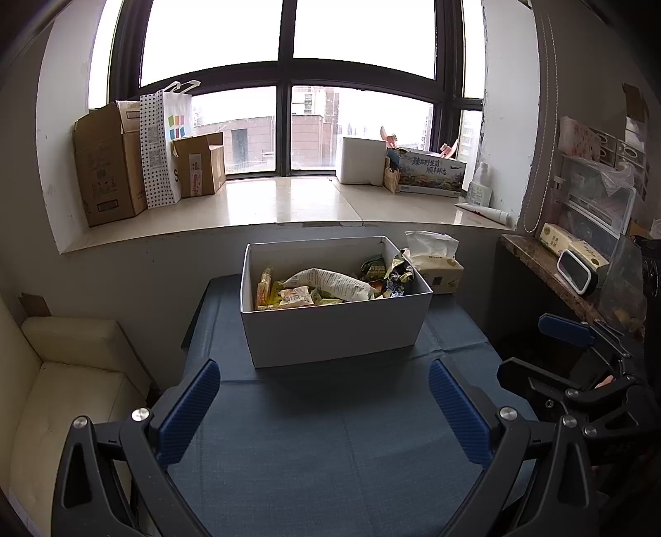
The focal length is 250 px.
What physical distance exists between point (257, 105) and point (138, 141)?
0.51 m

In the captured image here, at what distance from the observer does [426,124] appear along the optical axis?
957mm

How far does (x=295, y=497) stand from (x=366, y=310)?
0.27 metres

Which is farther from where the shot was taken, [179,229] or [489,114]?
[489,114]

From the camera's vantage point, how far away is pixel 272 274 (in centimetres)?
48.5

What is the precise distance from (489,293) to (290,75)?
113.4cm

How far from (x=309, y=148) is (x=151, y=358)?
1.04 meters

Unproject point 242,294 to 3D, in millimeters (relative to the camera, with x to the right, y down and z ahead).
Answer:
(-118, 12, 345)

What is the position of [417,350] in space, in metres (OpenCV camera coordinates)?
(0.164, 0.116, 0.427)

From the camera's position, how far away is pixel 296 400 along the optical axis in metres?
0.34

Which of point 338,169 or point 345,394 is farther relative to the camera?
point 338,169

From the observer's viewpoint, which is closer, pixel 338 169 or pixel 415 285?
pixel 415 285

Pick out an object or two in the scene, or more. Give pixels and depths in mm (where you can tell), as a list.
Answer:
- cream sofa (62, 371)
- blue-clothed table (313, 445): 286 mm
- white open box (334, 330): 367 mm
- paper bag (165, 144): 578 mm
- stone shelf (549, 269)

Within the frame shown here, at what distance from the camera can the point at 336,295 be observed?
0.45m

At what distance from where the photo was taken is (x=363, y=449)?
282mm

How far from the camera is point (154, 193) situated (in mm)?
656

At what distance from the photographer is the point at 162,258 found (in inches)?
21.04

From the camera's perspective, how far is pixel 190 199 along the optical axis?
0.72 meters
